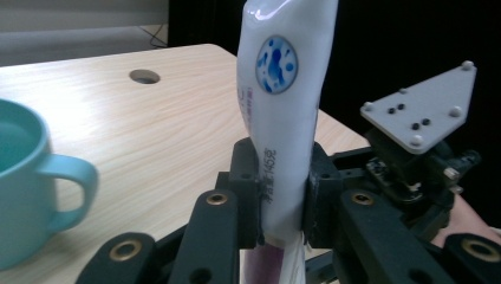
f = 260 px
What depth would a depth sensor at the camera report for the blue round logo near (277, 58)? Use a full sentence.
From the lens, the blue round logo near (277, 58) is about 2.7 in away.
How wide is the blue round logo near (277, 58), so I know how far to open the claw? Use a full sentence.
The breadth of the blue round logo near (277, 58) is about 0.4 in.
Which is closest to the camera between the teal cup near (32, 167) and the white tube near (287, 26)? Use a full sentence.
Measured from the camera, the closer of the teal cup near (32, 167) and the white tube near (287, 26) is the white tube.
